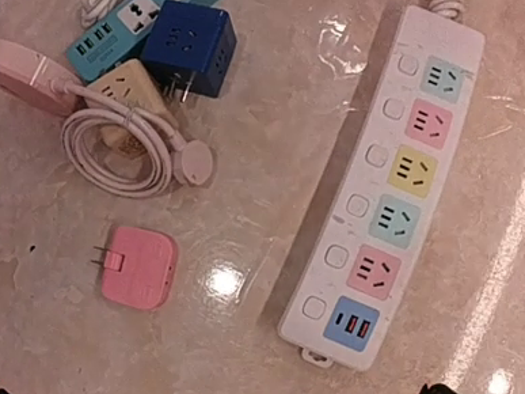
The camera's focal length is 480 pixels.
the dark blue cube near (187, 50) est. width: 70 millimeters
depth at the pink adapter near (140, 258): 392 millimeters
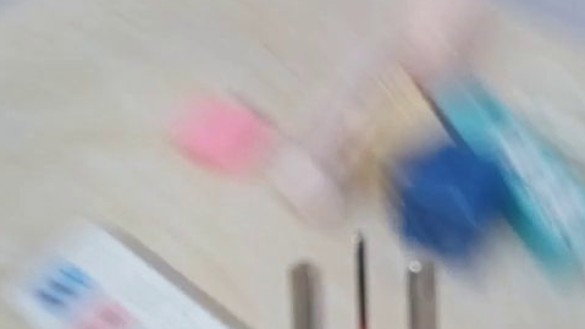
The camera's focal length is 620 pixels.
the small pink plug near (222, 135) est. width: 76 millimeters
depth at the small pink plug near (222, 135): 467 millimeters
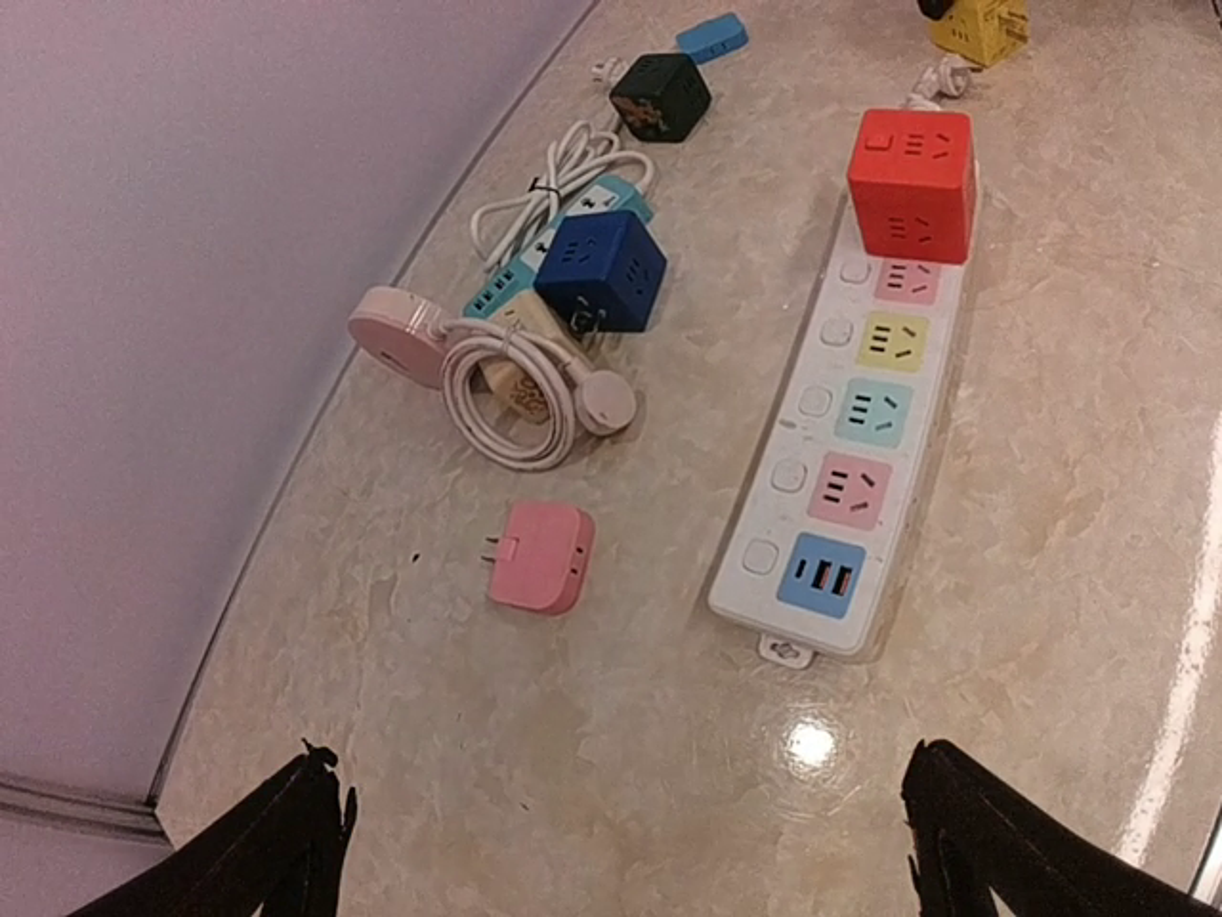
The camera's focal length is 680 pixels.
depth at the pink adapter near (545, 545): 387 millimeters
